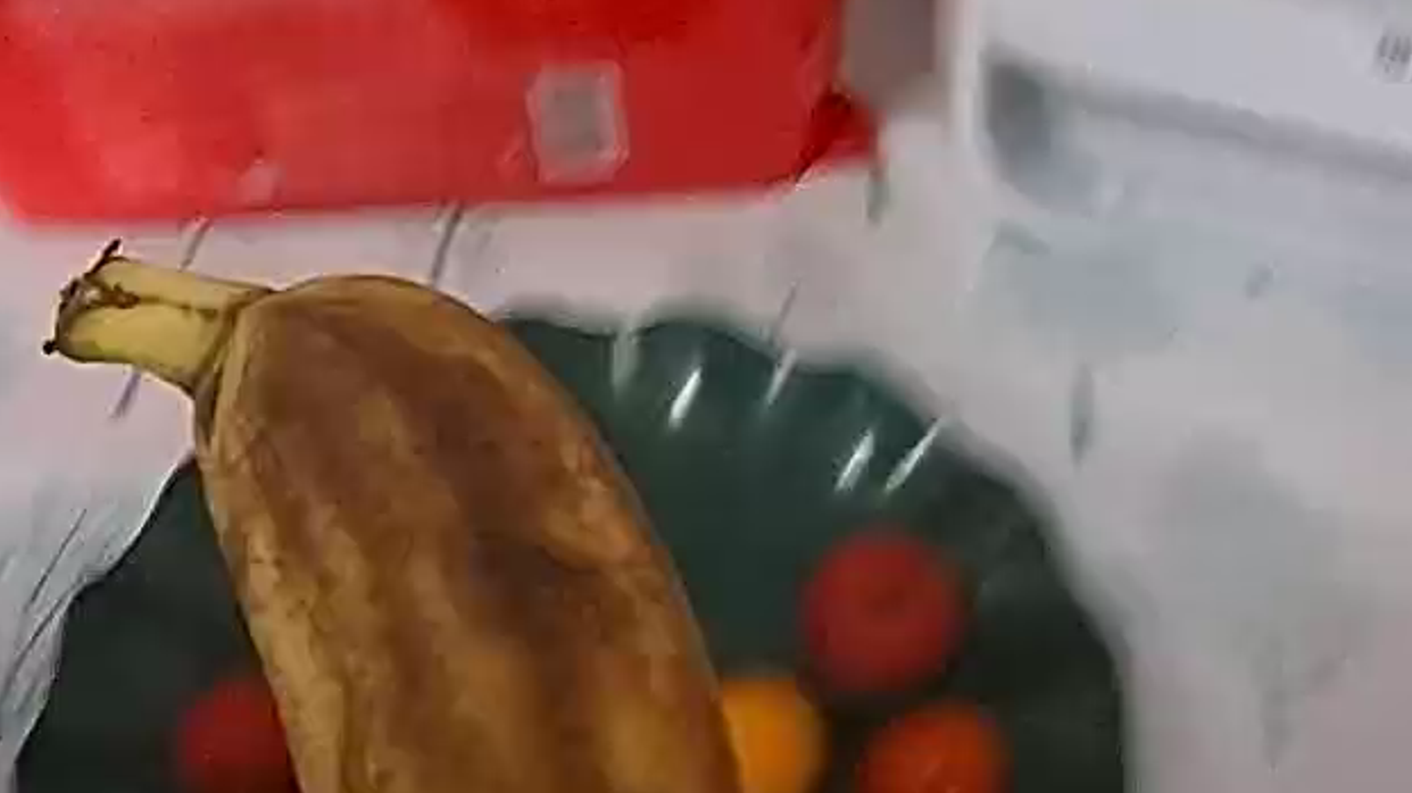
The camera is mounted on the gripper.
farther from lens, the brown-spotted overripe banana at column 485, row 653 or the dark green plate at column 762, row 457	the dark green plate
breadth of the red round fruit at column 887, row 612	3.7 centimetres
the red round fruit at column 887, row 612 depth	29.1 centimetres
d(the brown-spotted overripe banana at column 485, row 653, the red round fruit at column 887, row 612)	20.2 centimetres
